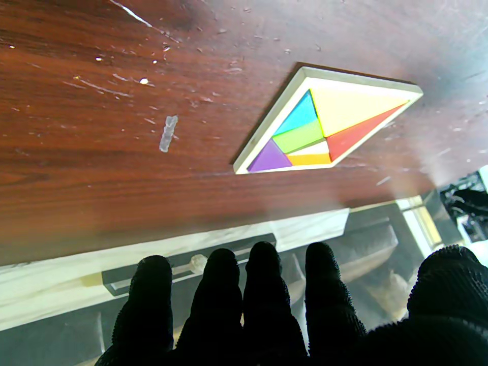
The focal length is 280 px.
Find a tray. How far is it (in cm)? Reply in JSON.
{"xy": [272, 124], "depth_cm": 26.8}
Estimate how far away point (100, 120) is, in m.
0.208
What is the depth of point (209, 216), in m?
0.515
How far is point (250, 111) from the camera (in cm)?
25.2
